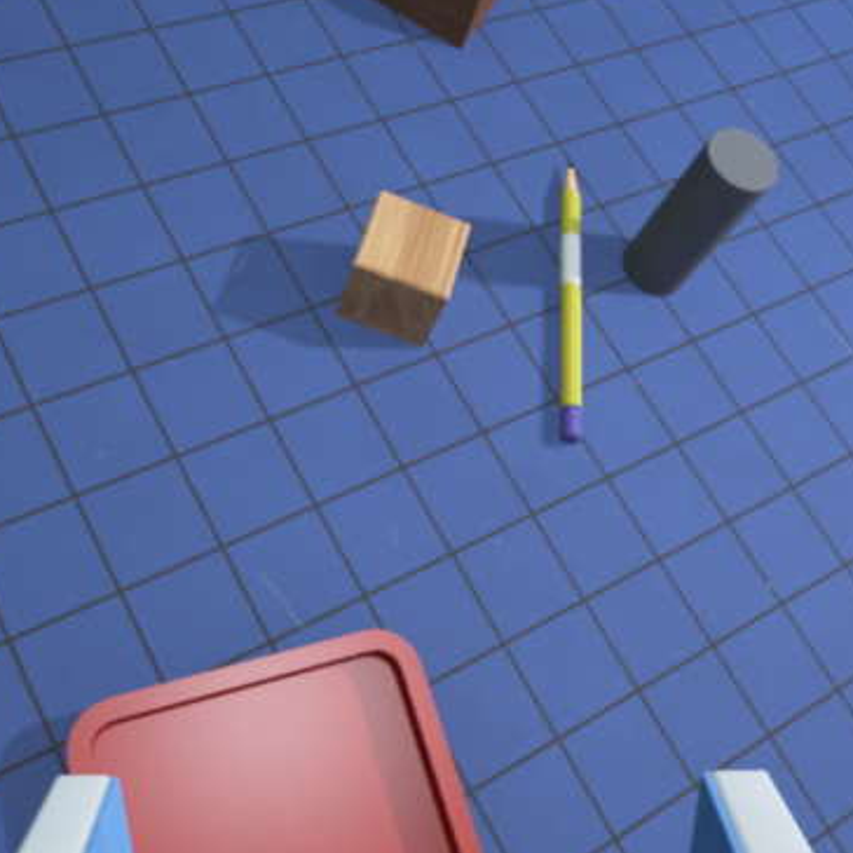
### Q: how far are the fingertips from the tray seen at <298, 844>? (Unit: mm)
Straight-line range from the fingertips to the tray seen at <298, 844>: 161 mm.

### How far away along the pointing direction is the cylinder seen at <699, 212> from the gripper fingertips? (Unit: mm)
Looking down the gripper's axis, the fingertips are behind the cylinder seen at <699, 212> by 253 mm.

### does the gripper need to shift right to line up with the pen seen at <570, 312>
yes

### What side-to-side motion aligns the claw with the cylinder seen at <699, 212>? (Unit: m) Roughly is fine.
Lining my fingers up with the cylinder seen at <699, 212> takes a sideways move of 0.10 m to the right.

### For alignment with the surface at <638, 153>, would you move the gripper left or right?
Compared with the jaws, the surface at <638, 153> is off to the right.

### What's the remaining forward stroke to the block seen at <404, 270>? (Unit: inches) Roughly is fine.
Looking down the gripper's axis, the fingertips are behind the block seen at <404, 270> by 9 in.

